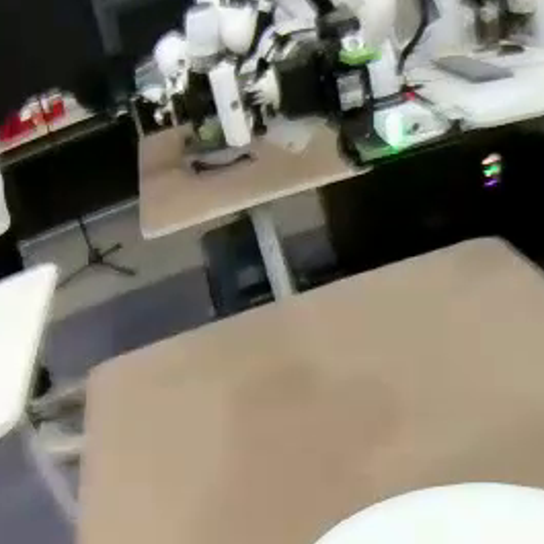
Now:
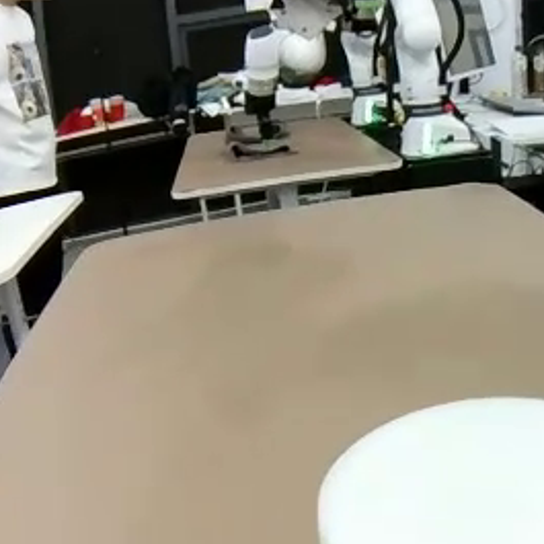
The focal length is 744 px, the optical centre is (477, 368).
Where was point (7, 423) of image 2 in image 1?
out of view
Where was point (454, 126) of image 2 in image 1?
[418, 113]
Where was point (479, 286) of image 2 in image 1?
[531, 436]
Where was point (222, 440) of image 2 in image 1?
out of view
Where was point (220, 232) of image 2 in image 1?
[230, 348]
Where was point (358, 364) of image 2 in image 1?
out of view
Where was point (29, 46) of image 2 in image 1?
out of view
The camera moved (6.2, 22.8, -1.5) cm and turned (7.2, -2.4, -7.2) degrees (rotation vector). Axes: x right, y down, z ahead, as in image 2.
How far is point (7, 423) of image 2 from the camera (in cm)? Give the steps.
Match in image 1: out of view, so can't triangulate
Depth ≈ 47.6 cm
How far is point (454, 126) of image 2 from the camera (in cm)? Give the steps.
Match in image 1: (418, 113)
Lens distortion: too large to triangulate
Depth ≈ 200.4 cm
